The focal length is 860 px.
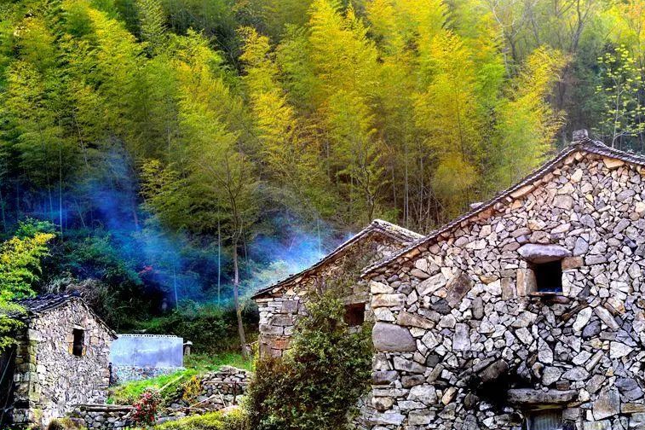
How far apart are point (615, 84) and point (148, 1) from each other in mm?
16560

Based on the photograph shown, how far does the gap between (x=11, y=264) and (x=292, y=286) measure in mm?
5488

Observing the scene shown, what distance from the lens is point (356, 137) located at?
21633 millimetres

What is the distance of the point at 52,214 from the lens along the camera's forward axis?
2577 cm

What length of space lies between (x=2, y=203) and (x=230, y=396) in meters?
12.7

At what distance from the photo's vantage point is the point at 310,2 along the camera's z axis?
29535 mm

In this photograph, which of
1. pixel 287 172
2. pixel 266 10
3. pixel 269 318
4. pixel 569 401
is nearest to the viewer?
pixel 569 401

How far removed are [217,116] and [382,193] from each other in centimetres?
519

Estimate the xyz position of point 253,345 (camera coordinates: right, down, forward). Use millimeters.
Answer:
(-1193, 2261, 14885)

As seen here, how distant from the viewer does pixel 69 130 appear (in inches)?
1015

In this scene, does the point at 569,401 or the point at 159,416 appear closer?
the point at 569,401

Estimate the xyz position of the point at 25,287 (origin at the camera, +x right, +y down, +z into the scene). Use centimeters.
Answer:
(-518, 127, 1505)

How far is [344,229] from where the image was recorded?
22358 millimetres

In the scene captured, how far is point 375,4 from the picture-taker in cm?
2748

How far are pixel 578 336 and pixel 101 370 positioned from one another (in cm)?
1129

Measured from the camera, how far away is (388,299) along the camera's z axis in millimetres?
10444

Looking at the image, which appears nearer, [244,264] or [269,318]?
[269,318]

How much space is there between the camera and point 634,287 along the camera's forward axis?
9291 millimetres

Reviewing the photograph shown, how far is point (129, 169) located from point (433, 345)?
17.7 meters

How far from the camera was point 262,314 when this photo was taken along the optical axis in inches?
538

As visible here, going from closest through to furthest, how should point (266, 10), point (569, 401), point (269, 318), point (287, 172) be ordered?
1. point (569, 401)
2. point (269, 318)
3. point (287, 172)
4. point (266, 10)

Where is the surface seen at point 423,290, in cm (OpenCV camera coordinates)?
(121, 90, 1030)

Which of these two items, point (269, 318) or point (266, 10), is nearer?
point (269, 318)
